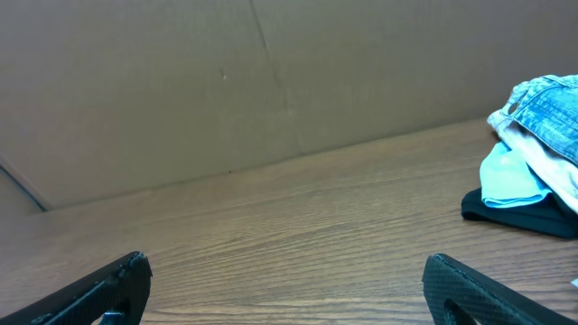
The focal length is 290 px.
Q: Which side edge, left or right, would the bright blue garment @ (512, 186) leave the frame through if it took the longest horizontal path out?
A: Left.
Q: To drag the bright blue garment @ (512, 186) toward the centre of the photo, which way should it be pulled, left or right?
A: Left.
